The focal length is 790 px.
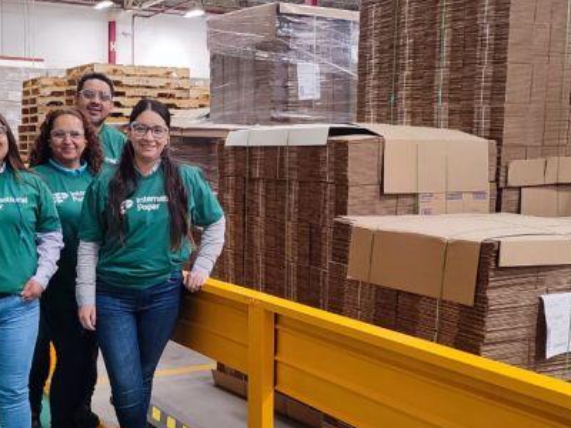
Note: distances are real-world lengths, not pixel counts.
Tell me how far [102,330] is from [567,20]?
10.8ft

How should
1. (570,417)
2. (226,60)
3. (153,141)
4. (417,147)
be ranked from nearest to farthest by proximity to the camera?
(570,417)
(153,141)
(417,147)
(226,60)

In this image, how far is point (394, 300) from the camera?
13.0 ft

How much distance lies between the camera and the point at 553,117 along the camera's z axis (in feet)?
16.4

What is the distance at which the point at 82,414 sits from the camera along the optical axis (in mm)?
4258

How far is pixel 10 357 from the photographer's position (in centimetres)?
343

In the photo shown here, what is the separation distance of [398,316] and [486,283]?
1.99 feet

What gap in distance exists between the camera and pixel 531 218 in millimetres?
4477

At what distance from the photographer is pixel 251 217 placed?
528cm

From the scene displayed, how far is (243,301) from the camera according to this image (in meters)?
3.37

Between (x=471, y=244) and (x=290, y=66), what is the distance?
336 centimetres

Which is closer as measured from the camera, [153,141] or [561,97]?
[153,141]

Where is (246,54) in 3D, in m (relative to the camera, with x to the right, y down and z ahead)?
(-0.35, -1.34, 6.78)

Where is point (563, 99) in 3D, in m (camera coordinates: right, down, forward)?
(1.62, -0.67, 4.99)

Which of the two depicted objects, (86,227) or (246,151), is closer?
(86,227)

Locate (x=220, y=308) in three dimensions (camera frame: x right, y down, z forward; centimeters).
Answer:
(-30, 44, 360)

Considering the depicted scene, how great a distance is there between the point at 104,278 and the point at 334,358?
1.15 metres

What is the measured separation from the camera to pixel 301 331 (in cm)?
312

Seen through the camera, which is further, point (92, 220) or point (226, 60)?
point (226, 60)

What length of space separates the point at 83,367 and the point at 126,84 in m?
7.12

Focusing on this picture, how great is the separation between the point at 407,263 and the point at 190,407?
7.09 feet

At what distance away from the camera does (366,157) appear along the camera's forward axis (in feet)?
14.4

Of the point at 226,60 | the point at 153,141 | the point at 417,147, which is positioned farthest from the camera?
the point at 226,60
